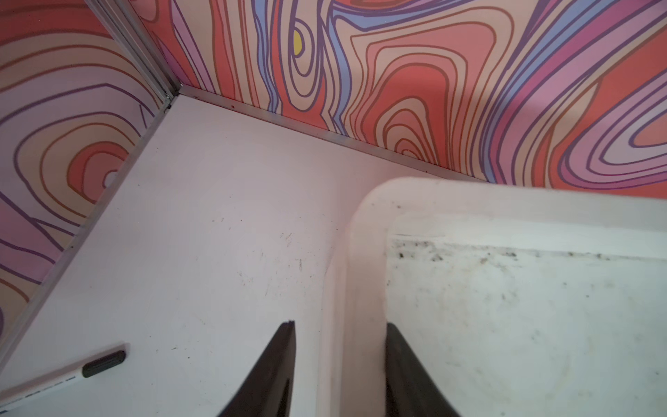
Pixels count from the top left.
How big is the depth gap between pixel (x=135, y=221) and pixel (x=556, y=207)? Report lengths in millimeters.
253
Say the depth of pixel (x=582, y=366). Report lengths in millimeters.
108
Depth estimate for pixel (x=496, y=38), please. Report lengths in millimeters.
255
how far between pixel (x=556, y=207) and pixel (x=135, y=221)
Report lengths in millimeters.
468
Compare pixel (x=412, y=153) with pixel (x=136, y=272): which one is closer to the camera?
pixel (x=136, y=272)
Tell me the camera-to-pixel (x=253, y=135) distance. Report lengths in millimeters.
415
